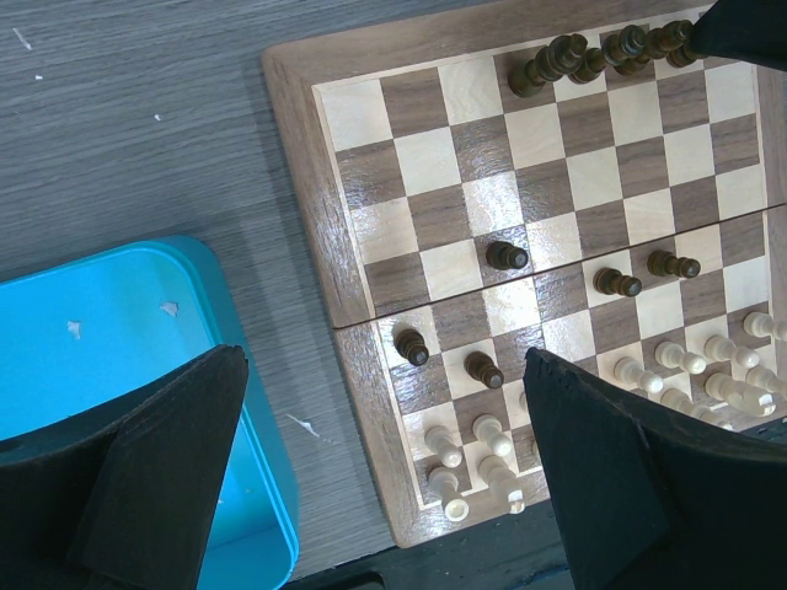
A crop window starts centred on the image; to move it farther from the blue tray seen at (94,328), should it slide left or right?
right
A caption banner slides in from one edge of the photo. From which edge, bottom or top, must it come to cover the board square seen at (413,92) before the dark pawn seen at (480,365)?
top
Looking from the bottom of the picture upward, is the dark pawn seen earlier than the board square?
yes
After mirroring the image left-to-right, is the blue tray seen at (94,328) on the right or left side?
right
